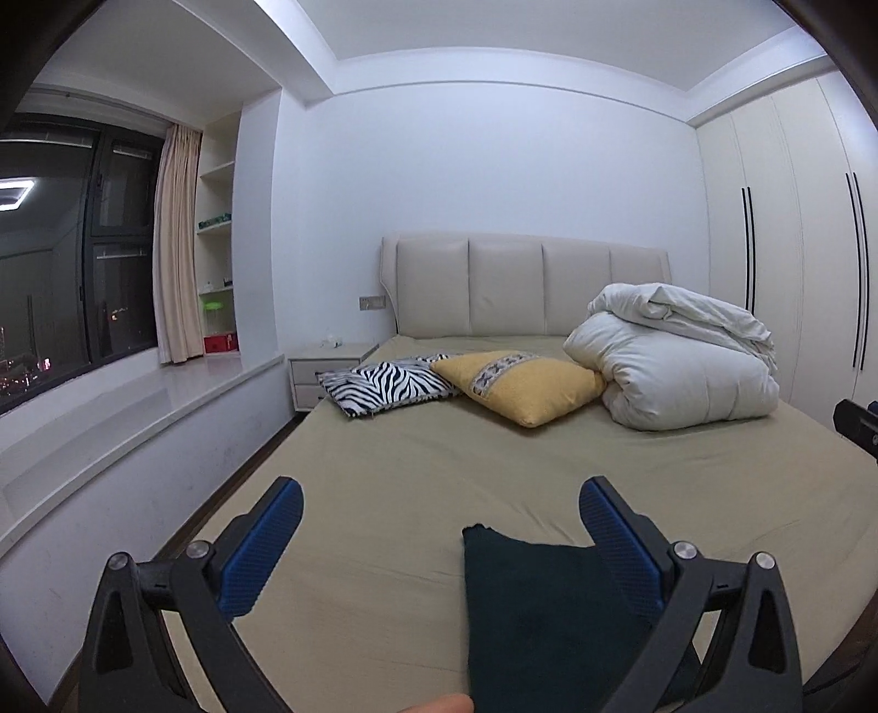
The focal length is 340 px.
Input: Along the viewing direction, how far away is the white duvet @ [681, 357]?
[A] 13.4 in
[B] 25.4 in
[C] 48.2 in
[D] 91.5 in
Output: B
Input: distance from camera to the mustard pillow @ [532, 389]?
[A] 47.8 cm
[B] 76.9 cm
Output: B
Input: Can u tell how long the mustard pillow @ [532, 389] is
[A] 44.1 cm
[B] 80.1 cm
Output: A
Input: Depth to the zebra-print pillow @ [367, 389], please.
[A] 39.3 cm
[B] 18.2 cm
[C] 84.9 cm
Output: C
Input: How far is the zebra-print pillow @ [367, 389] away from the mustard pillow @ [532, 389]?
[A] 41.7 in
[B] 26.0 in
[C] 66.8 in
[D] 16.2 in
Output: D
